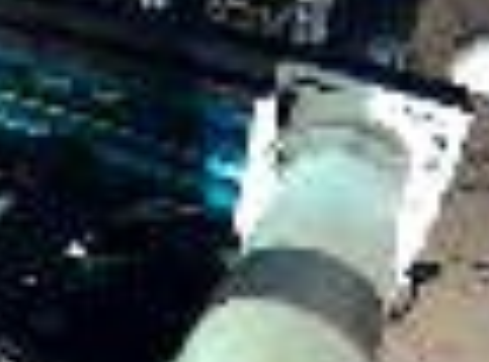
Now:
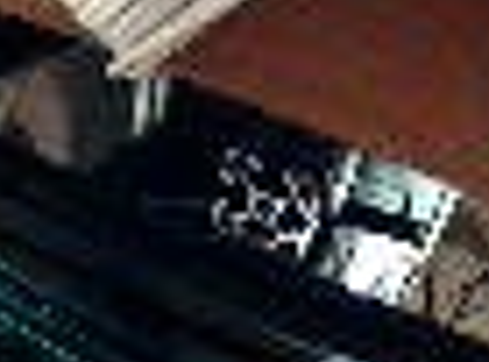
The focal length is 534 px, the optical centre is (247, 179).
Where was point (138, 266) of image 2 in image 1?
[164, 33]
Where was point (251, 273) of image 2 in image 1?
[234, 34]
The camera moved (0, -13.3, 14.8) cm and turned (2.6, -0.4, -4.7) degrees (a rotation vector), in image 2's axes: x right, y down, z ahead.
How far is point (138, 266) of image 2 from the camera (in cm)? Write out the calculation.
Match in image 1: (164, 33)
Lens distortion: small
Without the rotation = (164, 33) rotated by (-2.6, 0.4, 4.7) degrees = (180, 53)
Parallax in y = 53 - 266 = -213 px
Pixels from centre = 53 - 179 = -126 px
Depth = (focal length * move down - pixels from centre * move ahead) / parallax = (534 * (-13.3) - (-126) * 14.8) / (-213) = (-7102.2 - (-1864.8)) / (-213) = -5237.4 / (-213) = 24.6 cm
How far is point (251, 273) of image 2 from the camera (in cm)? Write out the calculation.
Match in image 1: (234, 34)
Lens distortion: small
Without the rotation = (234, 34) rotated by (-2.6, 0.4, 4.7) degrees = (249, 59)
Parallax in y = 59 - 273 = -214 px
Pixels from centre = 59 - 179 = -120 px
Depth = (focal length * move down - pixels from centre * move ahead) / parallax = (534 * (-13.3) - (-120) * 14.8) / (-214) = (-7102.2 - (-1776)) / (-214) = -5326.2 / (-214) = 24.9 cm
